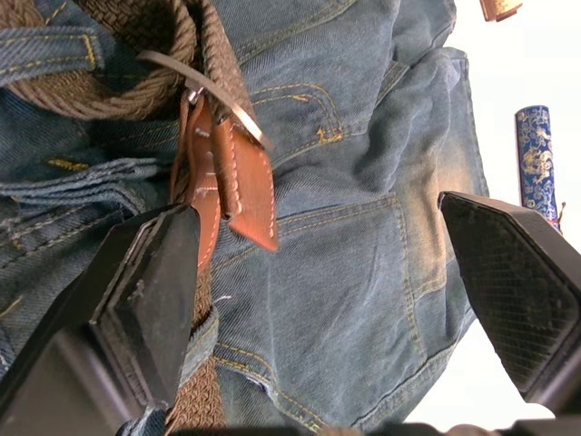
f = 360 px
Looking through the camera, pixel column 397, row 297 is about 27.6 centimeters away.
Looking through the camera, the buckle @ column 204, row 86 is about 10.8 centimeters away.
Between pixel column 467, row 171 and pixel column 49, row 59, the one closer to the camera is pixel column 49, row 59.
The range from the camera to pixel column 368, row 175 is 25.3 centimeters.
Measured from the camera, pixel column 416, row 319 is 29.4 centimeters away.
